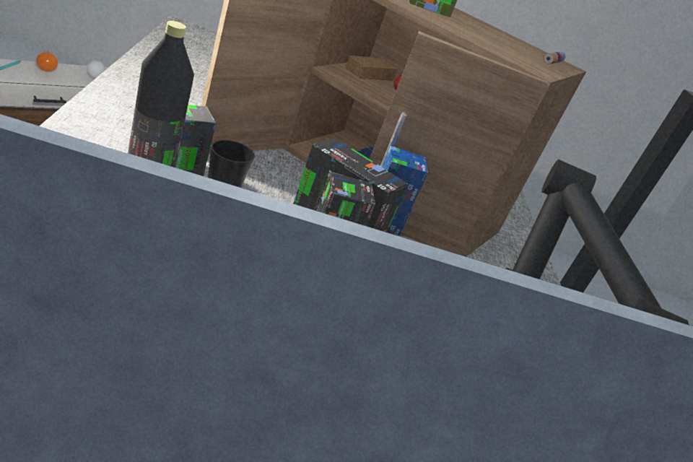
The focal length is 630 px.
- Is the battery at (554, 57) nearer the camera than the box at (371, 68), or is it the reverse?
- The battery
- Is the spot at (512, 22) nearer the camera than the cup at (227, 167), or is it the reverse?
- The cup at (227, 167)
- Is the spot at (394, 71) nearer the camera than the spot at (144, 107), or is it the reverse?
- The spot at (144, 107)
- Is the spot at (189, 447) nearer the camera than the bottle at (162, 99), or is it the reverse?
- The spot at (189, 447)
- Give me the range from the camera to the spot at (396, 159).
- 112.6 cm
